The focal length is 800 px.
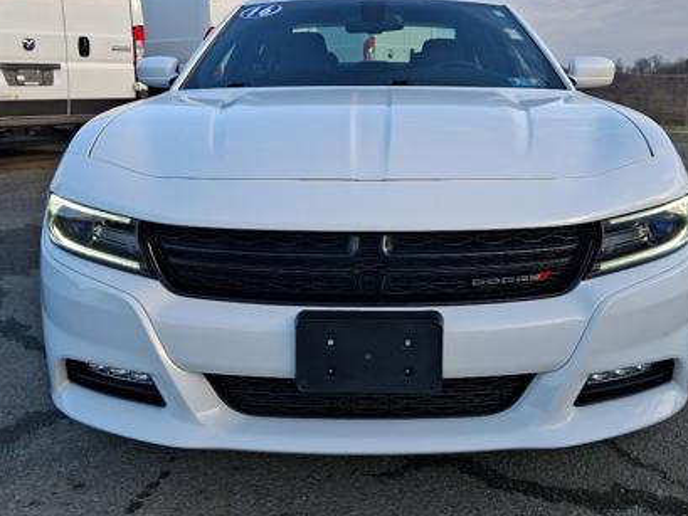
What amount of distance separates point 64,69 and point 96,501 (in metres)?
7.86

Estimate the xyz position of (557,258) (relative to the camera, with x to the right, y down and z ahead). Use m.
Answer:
(0.54, 0.00, 2.00)

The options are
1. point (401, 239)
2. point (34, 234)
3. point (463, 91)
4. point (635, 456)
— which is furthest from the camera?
point (34, 234)

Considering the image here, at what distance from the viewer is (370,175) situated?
2.03 m

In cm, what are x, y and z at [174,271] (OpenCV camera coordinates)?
(-43, 3, 206)

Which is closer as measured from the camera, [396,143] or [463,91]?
[396,143]

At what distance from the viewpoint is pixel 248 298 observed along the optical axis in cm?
199

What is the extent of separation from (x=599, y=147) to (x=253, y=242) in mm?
1030

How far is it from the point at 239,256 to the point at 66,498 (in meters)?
0.90

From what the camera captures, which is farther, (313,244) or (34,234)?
(34,234)

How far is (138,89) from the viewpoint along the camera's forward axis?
1019 centimetres

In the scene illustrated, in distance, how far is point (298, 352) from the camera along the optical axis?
1926 mm

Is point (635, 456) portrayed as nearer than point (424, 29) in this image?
Yes

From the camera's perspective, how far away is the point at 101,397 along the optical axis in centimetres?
219

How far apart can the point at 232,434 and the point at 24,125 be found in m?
7.88

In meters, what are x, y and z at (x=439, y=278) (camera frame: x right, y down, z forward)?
(0.23, 0.05, 1.95)

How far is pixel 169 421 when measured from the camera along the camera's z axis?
2070 mm

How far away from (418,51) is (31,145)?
10517 millimetres

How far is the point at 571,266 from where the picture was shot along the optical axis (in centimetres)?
201

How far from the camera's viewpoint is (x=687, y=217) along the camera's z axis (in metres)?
2.20

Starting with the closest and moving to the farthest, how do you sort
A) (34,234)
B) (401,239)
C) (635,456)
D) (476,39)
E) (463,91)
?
(401,239) < (635,456) < (463,91) < (476,39) < (34,234)

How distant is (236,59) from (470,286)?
6.34 ft

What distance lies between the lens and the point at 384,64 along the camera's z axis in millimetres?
3270
